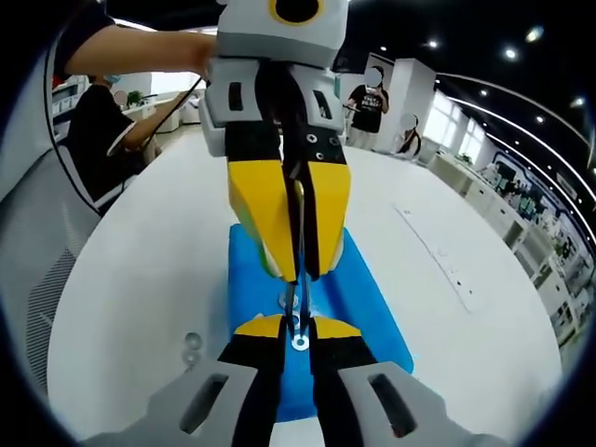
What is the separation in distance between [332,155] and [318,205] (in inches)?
1.05

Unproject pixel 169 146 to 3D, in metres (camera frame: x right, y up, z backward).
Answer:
(-0.397, 0.248, -0.466)

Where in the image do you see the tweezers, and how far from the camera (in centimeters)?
(300, 214), 8.0 centimeters

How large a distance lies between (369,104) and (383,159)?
5.402 ft

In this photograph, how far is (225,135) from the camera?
72mm

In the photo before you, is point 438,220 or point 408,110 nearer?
point 438,220

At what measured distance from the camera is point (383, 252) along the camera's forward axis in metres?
0.276

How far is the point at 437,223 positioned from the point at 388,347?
0.389 m

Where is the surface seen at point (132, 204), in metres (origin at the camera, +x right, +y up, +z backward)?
(-0.286, 0.040, -0.244)

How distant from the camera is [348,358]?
64mm

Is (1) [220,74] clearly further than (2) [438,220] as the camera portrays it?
No

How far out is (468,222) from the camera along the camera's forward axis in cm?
47.7

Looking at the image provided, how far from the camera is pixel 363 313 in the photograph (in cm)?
16.3

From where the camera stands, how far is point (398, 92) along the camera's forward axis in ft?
9.220

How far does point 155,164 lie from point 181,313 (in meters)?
0.400

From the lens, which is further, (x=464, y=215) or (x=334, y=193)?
(x=464, y=215)

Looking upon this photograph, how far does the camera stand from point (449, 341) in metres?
0.165

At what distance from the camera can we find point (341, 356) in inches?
2.59
